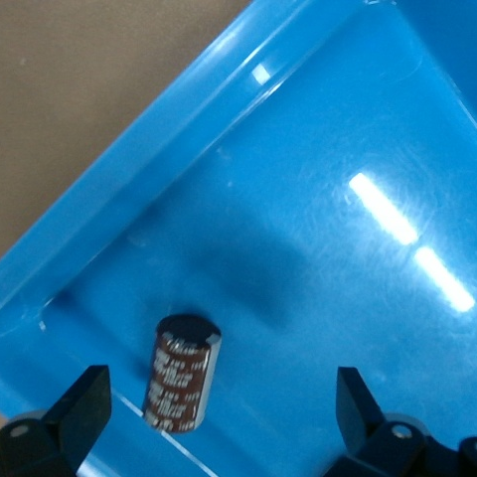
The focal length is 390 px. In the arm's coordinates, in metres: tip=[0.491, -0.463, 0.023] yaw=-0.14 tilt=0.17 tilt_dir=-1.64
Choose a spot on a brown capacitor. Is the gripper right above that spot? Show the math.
Brown capacitor: pixel (182, 372)
Going straight down, the gripper lands at: (226, 353)
Offset right in the picture ≈ -0.017 m
Offset up in the picture ≈ 0.008 m, after correcting for the viewing angle (in raw pixels, the point is below the landing spot)
Picture right, in the arm's axes = (cos(yaw), sin(yaw)) = (cos(-0.14), sin(-0.14)) = (0.990, -0.140)
Picture up, in the arm's axes = (-sin(yaw), cos(yaw)) = (0.140, 0.990)
Move = offset right · picture right + offset up · picture up = -0.017 · (0.990, -0.140) + 0.008 · (0.140, 0.990) = (-0.016, 0.010) m
Target = tip + move = (0.491, -0.463) + (-0.016, 0.010) = (0.475, -0.453) m
Distance to move = √((-0.016)² + 0.010²) = 0.019 m
Lined up (within 0.02 m)? 0.019 < 0.02, so yes
